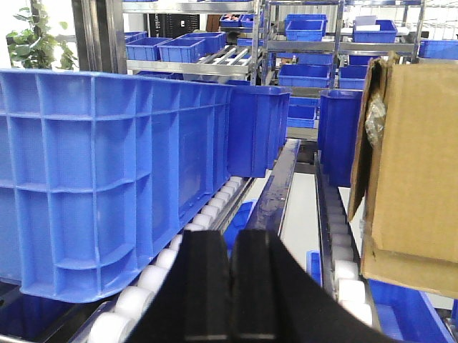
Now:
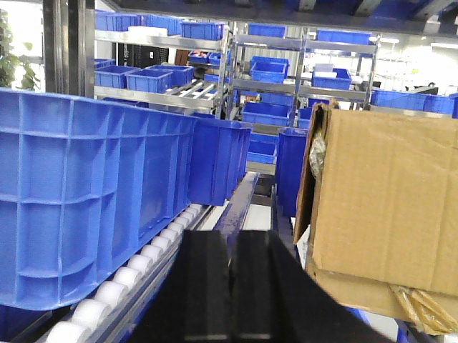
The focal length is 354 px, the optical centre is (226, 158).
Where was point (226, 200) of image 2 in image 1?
[268, 171]
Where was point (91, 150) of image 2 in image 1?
[120, 131]
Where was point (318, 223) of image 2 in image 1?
[378, 198]
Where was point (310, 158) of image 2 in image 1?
[366, 125]
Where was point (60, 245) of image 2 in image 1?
[96, 235]
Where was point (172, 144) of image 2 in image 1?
[207, 117]
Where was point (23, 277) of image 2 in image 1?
[61, 269]
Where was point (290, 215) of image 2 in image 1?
[337, 184]
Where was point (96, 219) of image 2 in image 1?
[132, 204]
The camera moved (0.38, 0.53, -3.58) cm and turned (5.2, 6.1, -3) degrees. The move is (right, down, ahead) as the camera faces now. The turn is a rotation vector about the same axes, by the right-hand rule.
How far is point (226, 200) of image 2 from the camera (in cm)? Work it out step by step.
Match in image 1: (268, 171)
Lens distortion: small
With the camera's turn undone = (268, 171) rotated by (-5.2, -6.1, 3) degrees = (229, 204)
Shift in y = 204 − 200 = 4 px, too small to triangulate
Depth by eye ≈ 74.7 cm
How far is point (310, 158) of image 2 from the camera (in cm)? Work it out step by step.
Match in image 1: (366, 125)
Lens distortion: small
With the camera's turn undone = (366, 125) rotated by (-5.2, -6.1, 3) degrees = (324, 164)
Shift in x = 324 − 310 = 14 px
Pixels from centre = 324 − 226 = 98 px
Depth = (focal length × move right − pixels from centre × move ahead) / shift = (354 × 0.38 − 98 × (-3.58)) / 14 = (134.52 − (-350.84)) / 14 = 485.36 / 14 = 34.7 cm
